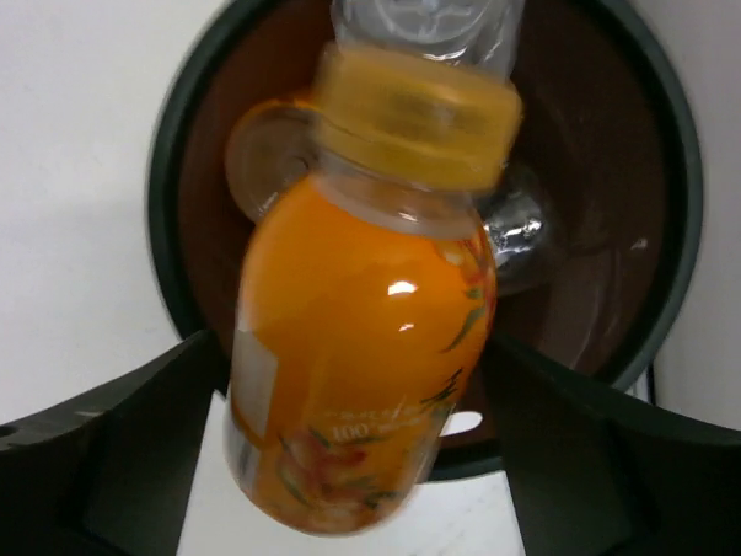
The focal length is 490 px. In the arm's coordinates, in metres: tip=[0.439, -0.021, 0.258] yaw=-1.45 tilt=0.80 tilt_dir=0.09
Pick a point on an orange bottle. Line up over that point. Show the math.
Orange bottle: pixel (368, 294)
Spot straight below the gripper: (347, 340)
Gap right in the picture ≈ 0.003 m
Gap up in the picture ≈ 0.019 m
Picture right, in the arm's axes = (cos(yaw), sin(yaw)) = (cos(-1.45), sin(-1.45)) = (0.121, -0.993)
Picture up, in the arm's axes = (-sin(yaw), cos(yaw)) = (0.993, 0.121)
Move = gap right × picture right + gap up × picture up = 0.003 × (0.121, -0.993) + 0.019 × (0.993, 0.121) = (0.019, -0.001) m
Target = tip + move = (0.439, -0.021) + (0.019, -0.001) = (0.458, -0.022) m
Length of the move = √(0.019² + (-0.001)²) = 0.019 m
Lined up already (within 0.02 m)? 0.019 < 0.02, so yes
